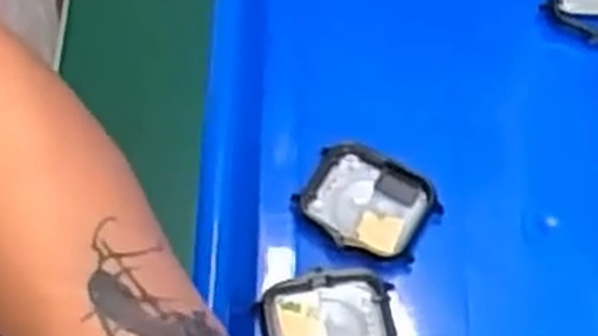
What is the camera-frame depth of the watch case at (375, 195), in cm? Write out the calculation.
Edge pixels: (314, 169), (418, 236)
Real span across the view: about 4.5 cm
Span in the image = sqrt((418 - 314)^2 + (236 - 169)^2) = 124 px
Focal length: about 1020 px
Depth = focal length * real span / span in the image = 1020 * 4.5 / 124 = 37.0 cm
